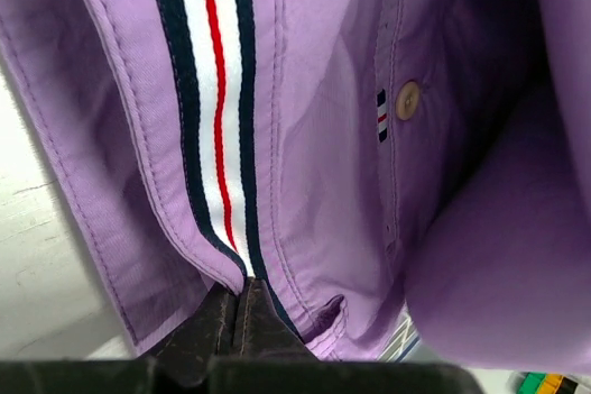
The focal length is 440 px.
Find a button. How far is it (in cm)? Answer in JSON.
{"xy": [408, 97], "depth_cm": 16.7}
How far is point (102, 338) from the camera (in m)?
0.135
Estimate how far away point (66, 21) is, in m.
0.086
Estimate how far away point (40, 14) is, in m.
0.082
